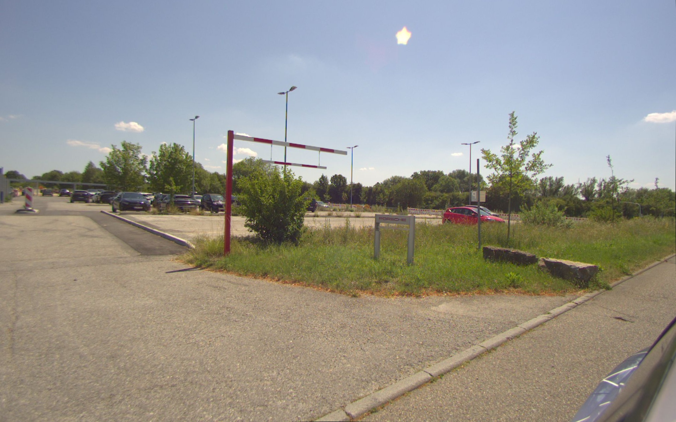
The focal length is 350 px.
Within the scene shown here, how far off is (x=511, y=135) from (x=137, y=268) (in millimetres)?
12643

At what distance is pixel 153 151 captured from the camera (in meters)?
53.0

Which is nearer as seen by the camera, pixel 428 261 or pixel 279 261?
pixel 279 261

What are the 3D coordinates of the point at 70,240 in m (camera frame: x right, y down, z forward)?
(-7.24, 0.88, 9.64)

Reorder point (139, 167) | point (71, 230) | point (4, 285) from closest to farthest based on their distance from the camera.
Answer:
point (4, 285), point (71, 230), point (139, 167)

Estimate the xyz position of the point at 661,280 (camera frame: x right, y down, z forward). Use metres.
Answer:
(7.11, 1.54, 7.57)

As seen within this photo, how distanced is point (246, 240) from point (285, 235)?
105cm

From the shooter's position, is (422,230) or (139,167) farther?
(139,167)

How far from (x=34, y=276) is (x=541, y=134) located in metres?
14.5

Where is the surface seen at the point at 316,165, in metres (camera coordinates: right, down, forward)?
(-0.46, -1.09, 9.42)

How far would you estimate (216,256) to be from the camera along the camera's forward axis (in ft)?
25.5

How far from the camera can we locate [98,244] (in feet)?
29.7

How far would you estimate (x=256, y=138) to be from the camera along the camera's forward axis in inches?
325

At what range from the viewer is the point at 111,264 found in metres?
6.98

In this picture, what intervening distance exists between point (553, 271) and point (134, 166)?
5374 cm

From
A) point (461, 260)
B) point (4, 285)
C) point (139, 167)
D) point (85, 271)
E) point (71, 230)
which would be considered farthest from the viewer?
point (139, 167)

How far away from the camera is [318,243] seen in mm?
9296

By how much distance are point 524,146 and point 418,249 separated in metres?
6.56

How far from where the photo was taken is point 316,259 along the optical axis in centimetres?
715

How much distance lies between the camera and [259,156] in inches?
2537

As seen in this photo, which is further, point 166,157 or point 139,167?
point 166,157

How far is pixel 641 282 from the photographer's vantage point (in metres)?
7.33

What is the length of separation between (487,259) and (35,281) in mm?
8684
